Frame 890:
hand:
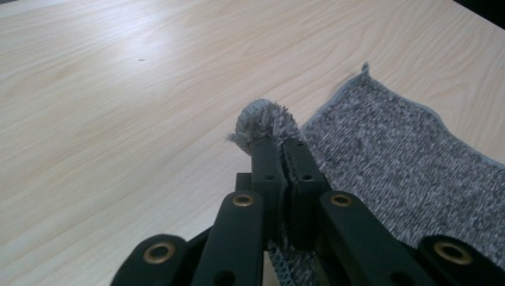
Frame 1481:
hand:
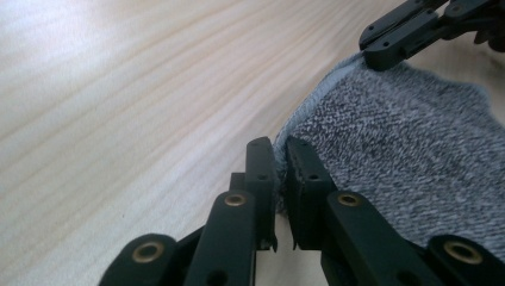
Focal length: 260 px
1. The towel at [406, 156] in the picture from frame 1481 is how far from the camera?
That's 11.9cm.
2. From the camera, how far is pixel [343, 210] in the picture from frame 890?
I'd say 6.7cm.
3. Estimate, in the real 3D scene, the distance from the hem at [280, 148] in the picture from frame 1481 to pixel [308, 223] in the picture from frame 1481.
Just about 3.5cm.
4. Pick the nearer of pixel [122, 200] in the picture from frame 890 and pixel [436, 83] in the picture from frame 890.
The nearer one is pixel [122, 200] in the picture from frame 890.
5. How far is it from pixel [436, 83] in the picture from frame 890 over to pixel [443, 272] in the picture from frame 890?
~31.6cm
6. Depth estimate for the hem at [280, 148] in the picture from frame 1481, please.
About 10.4cm.
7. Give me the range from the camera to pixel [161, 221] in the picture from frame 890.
I'd estimate 16.9cm.
